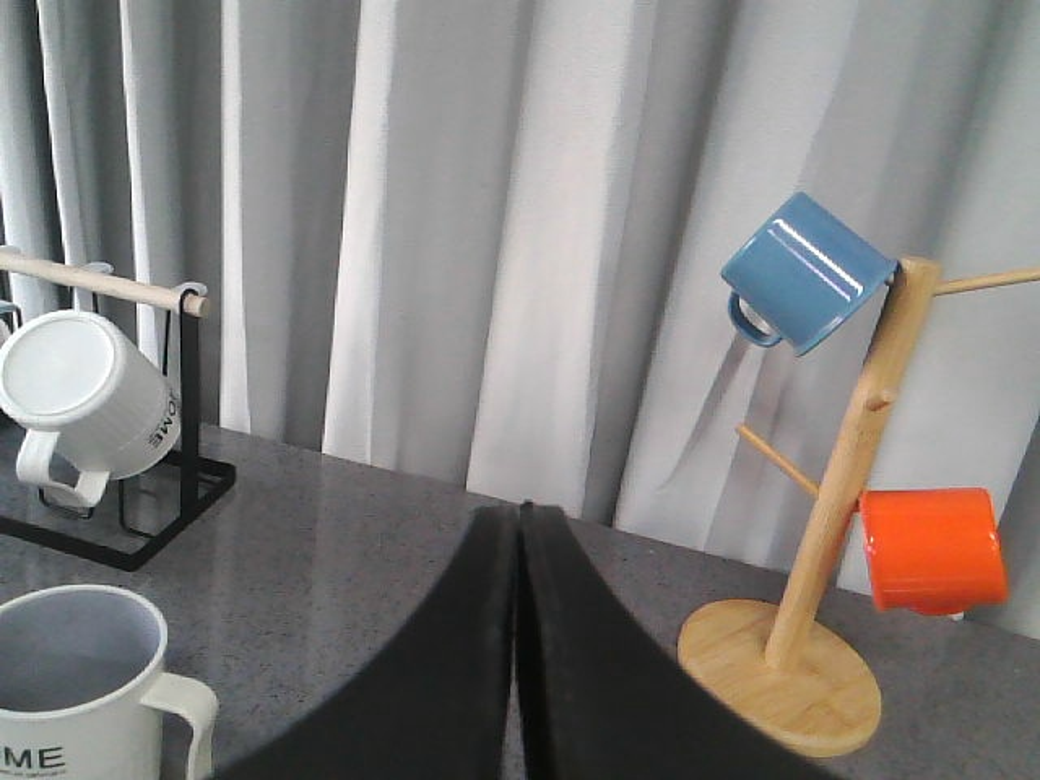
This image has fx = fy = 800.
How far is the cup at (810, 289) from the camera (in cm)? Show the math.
Real size ~ 6.5 cm
Opposite edges: (755, 234), (841, 320)
Size in pixels = sqrt((841 - 755)**2 + (320 - 234)**2) = 122 px
Distance = focal length * real size / size in pixels = 800 * 6.5 / 122 = 42.6 cm
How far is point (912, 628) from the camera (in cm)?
61.4
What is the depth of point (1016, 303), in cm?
53.5
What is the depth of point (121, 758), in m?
0.342
